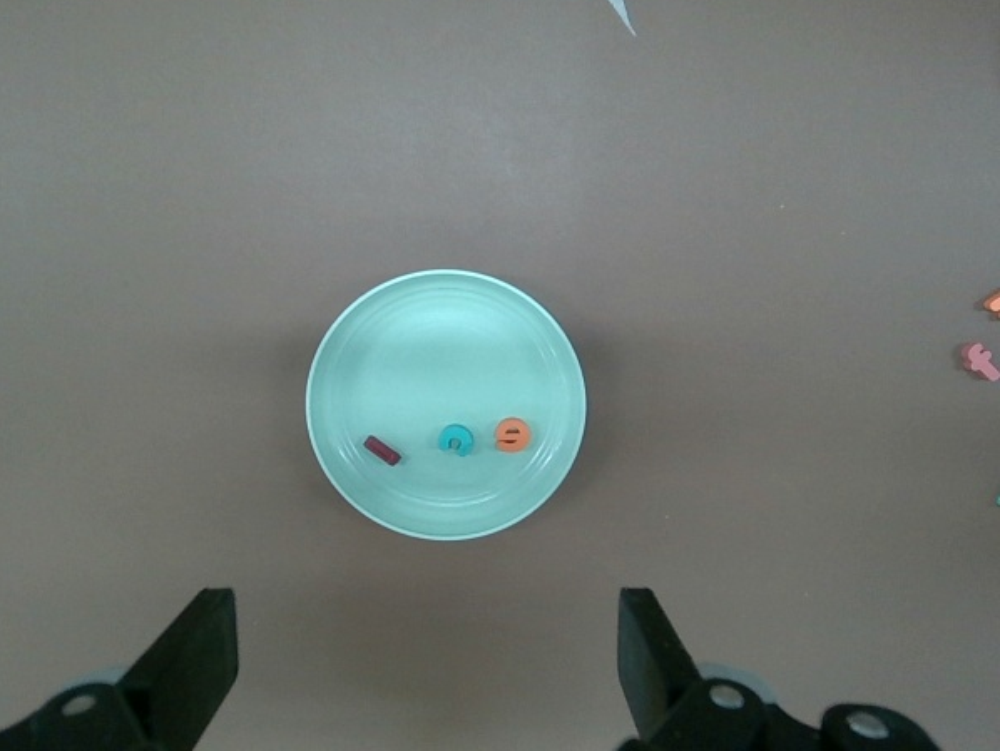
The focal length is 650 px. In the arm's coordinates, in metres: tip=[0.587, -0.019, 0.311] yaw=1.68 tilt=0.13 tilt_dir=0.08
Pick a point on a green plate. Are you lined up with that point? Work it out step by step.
Green plate: pixel (437, 350)
Going straight down, the gripper lands at: (457, 349)
Error right in the image ≈ -0.014 m
Error up in the image ≈ -0.001 m
Image right, in the arm's axes = (cos(yaw), sin(yaw)) = (cos(1.68), sin(1.68)) = (-0.109, 0.994)
Image up, in the arm's axes = (-sin(yaw), cos(yaw)) = (-0.994, -0.109)
Move = error right * image right + error up * image up = -0.014 * (-0.109, 0.994) + (-0.001) * (-0.994, -0.109) = (0.003, -0.014) m
Target = tip + move = (0.587, -0.019) + (0.003, -0.014) = (0.590, -0.033) m
Length of the move = sqrt(0.003^2 + (-0.014)^2) = 0.014 m
Lined up (within 0.02 m)? 0.014 < 0.02, so yes
